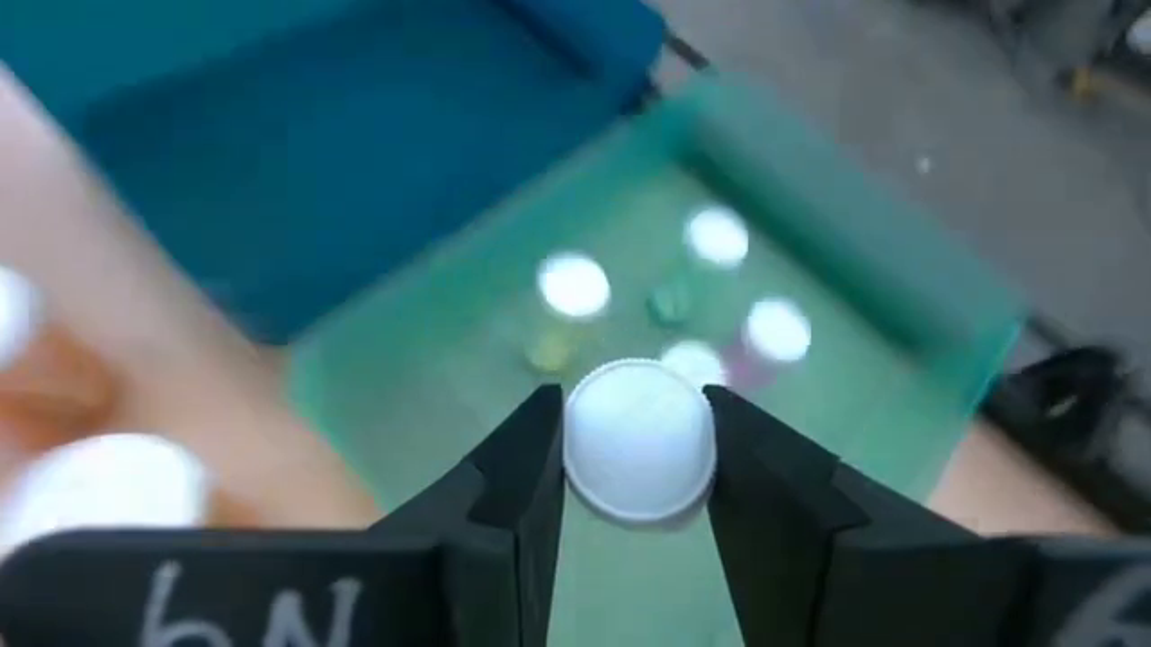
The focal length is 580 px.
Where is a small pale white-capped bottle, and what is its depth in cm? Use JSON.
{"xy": [637, 441], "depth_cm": 9.1}
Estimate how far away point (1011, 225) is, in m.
1.638
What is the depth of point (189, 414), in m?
0.215
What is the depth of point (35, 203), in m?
0.234
